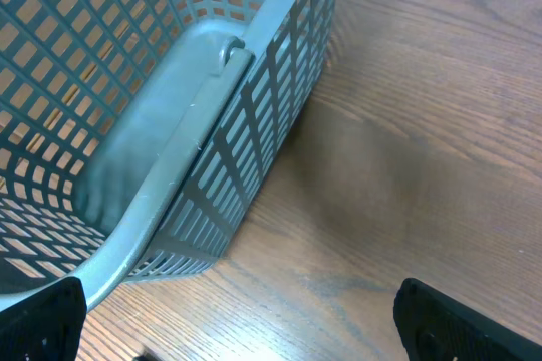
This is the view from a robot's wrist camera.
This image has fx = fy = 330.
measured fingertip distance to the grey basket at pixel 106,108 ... 16.2 inches.
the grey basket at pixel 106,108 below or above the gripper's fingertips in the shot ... Above.
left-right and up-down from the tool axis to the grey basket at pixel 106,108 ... 7.0 inches left and 1.4 inches down.
